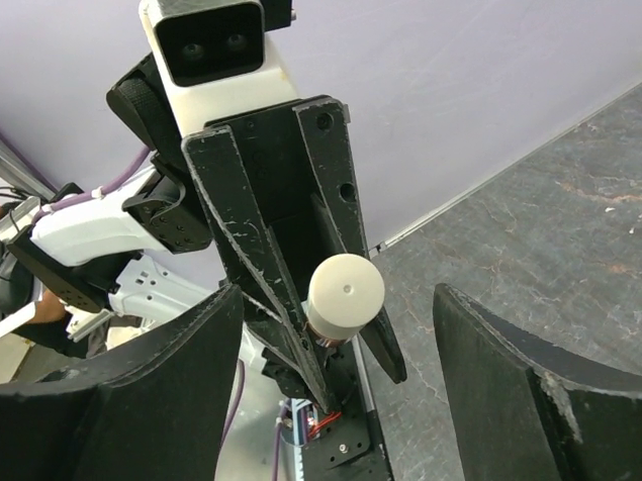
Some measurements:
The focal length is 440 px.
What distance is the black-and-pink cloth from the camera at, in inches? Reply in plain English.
This image doesn't seem to have a black-and-pink cloth in it.
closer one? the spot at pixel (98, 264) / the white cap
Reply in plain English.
The white cap is closer.
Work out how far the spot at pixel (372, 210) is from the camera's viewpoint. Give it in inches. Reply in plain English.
About 32.0in.
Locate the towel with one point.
No towel in view, so I can't say.
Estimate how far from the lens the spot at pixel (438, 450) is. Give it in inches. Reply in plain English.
About 18.5in.
